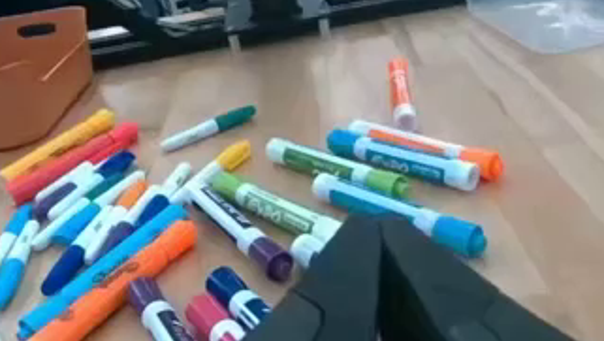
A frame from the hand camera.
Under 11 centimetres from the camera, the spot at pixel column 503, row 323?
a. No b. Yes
b
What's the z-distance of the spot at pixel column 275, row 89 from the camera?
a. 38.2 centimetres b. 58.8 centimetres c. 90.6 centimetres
b
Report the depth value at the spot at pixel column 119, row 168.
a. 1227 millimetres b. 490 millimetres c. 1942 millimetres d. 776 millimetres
b
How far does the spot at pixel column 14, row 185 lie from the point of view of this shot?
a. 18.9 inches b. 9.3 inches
a
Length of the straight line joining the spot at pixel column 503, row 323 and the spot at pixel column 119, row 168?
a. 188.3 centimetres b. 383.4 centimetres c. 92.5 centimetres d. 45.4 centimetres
d
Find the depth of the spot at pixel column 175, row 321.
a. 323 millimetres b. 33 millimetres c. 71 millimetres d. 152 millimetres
a
